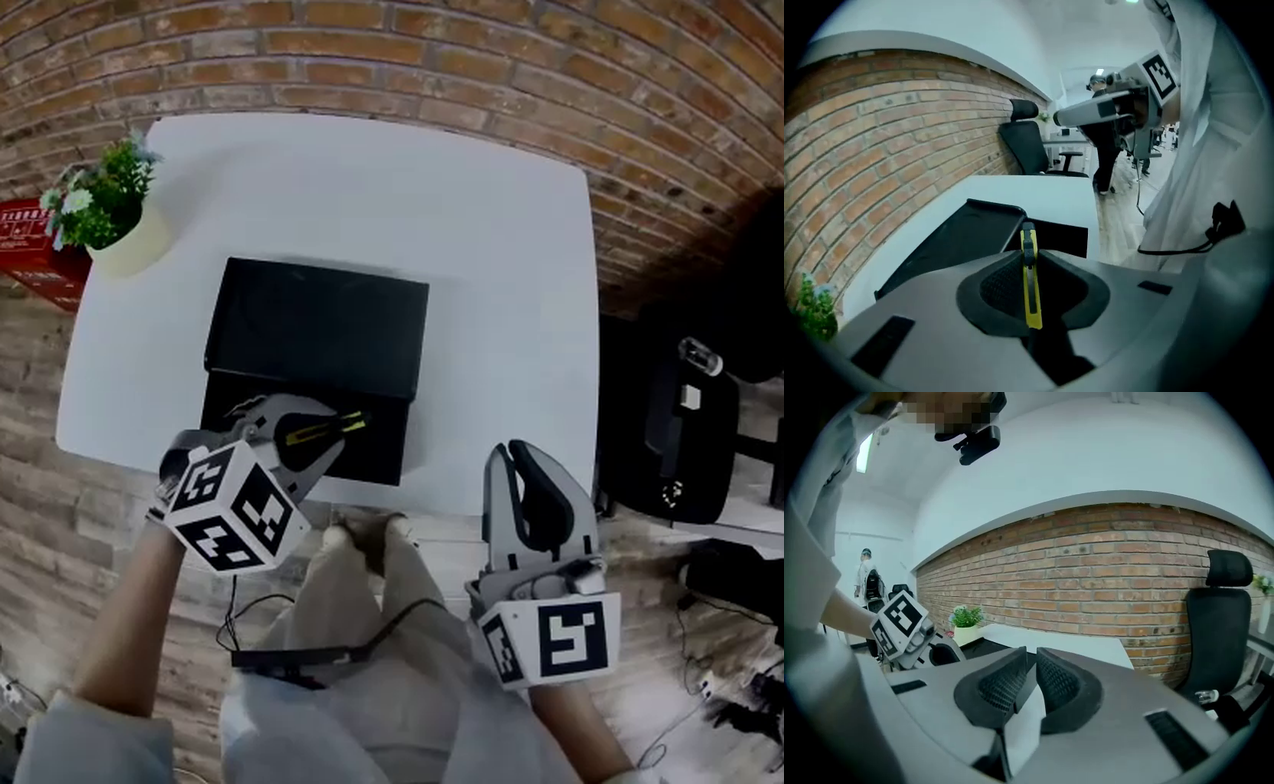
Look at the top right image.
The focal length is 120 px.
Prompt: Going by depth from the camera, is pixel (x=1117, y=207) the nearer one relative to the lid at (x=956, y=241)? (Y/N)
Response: N

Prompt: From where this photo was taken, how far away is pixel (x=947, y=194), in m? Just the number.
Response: 0.46

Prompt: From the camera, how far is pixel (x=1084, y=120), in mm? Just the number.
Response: 122

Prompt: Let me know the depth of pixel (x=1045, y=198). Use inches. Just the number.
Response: 13

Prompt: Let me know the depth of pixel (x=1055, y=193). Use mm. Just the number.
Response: 350

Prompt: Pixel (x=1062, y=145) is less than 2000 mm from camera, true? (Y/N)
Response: Y

